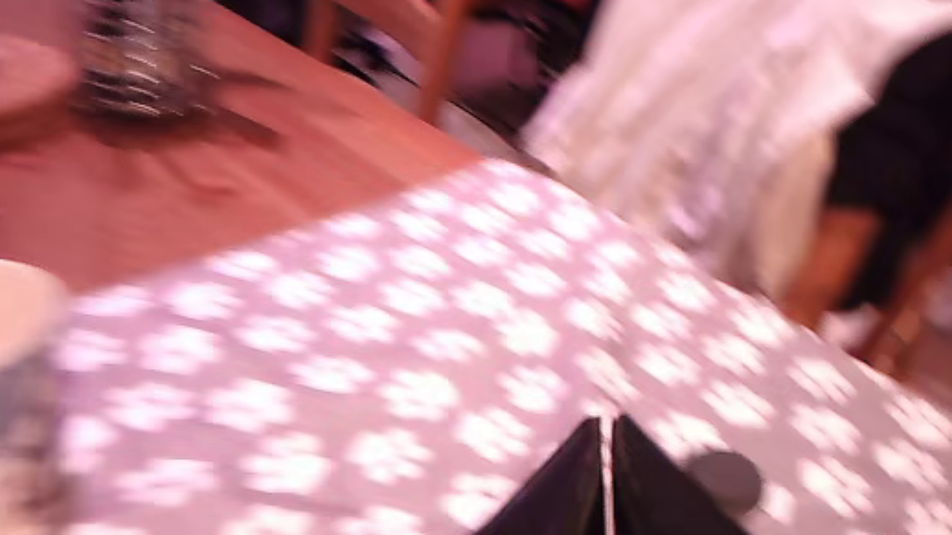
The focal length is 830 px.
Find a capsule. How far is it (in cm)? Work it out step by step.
Position in the image: (725, 480)
Opposite edges: (704, 453), (756, 505)
Apparent size = √((756 - 704)² + (505 - 453)²) = 74 px
Physical size ≈ 2.9 cm
Depth = focal length · physical size / apparent size = 830 · 2.9 / 74 = 32.5 cm
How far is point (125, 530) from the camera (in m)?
0.31
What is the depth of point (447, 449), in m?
0.37
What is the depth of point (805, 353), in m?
0.48
